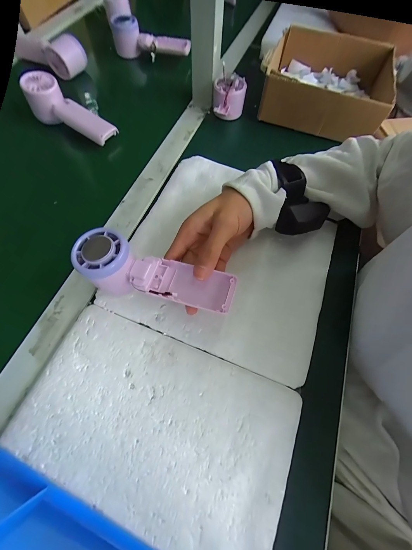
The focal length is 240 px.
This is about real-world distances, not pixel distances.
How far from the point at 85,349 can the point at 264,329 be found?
0.194m

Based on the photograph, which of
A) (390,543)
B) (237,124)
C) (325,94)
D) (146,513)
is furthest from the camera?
(237,124)

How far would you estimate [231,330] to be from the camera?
27.0 cm

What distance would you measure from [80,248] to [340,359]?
0.427 metres

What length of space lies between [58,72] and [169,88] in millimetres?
221

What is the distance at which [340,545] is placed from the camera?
0.859ft

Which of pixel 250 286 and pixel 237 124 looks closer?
pixel 250 286

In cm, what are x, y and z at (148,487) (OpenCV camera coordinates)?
(-4.9, 18.0, 20.4)

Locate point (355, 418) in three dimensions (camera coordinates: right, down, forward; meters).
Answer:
(0.182, 0.174, 0.291)

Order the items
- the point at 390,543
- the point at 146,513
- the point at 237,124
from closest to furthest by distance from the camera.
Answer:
the point at 146,513 < the point at 390,543 < the point at 237,124

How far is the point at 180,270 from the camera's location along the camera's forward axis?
255 mm

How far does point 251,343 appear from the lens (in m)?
0.267

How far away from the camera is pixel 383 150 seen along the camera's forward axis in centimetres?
28.5

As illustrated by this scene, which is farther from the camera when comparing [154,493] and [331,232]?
[331,232]

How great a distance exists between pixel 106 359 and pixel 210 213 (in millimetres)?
185

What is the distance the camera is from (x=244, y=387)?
0.242 metres

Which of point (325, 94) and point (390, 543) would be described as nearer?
point (390, 543)

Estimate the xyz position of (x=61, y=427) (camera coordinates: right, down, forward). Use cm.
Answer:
(-13.3, 14.0, 22.1)

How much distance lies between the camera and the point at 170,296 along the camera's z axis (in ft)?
0.781

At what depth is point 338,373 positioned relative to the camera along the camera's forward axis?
41.1 centimetres

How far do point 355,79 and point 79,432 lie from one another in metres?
0.705

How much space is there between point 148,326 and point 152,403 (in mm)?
77

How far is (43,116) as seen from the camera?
406 mm
